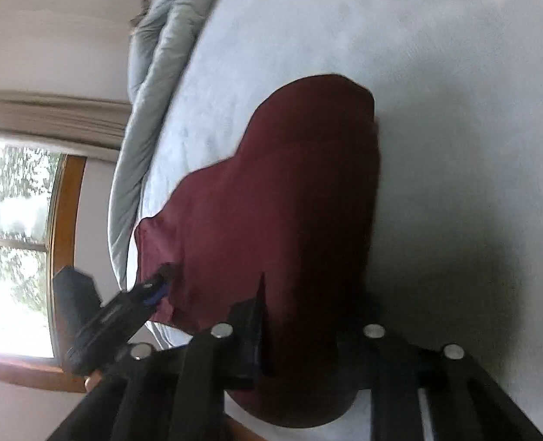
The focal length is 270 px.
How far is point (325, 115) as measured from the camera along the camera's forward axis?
111 millimetres

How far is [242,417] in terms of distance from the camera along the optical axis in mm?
217

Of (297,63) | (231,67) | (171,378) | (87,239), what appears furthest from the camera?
(87,239)

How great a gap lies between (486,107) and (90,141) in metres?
1.608

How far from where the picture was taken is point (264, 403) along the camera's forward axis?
0.098 m

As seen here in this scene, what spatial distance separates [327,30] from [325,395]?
25.4 cm

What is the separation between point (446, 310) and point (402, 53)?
141 mm

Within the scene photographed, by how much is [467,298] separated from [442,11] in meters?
0.156

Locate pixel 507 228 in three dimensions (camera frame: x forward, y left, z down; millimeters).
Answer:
(73, -91, 3)

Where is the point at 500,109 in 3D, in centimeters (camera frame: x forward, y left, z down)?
(7.4, -9.6, -4.8)

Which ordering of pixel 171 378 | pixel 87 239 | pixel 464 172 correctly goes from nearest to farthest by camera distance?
1. pixel 171 378
2. pixel 464 172
3. pixel 87 239

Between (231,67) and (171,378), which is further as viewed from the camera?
(231,67)

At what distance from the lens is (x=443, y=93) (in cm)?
9.8

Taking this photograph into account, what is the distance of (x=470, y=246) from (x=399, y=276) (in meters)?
0.037

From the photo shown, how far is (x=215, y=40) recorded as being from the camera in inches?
20.09

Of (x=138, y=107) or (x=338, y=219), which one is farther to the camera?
(x=138, y=107)

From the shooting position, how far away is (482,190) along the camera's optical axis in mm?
83

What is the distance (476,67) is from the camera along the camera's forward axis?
0.082m

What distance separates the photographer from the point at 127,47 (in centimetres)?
143.0

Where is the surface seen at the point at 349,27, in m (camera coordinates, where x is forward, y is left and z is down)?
(0.159, -0.056, -0.149)

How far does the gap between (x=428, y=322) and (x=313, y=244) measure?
64mm

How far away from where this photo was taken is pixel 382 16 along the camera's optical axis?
0.132 metres

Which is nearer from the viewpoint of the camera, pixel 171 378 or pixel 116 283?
pixel 171 378
